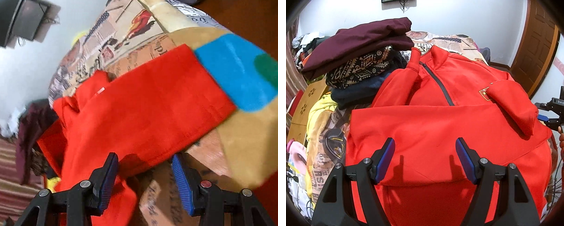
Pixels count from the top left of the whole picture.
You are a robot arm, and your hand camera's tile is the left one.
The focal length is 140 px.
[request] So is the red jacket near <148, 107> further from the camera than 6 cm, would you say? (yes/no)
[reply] yes
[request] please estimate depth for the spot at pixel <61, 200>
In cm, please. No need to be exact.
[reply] I'd estimate 6 cm.
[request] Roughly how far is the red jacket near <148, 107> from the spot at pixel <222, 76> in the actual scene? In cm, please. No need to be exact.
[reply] Best guess: 8 cm.
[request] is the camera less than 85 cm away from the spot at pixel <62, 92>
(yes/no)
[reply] yes
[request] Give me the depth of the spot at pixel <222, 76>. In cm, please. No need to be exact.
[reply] Roughly 12 cm.
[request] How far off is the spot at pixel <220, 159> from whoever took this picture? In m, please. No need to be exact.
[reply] The camera is 0.09 m from the spot at pixel <220, 159>.
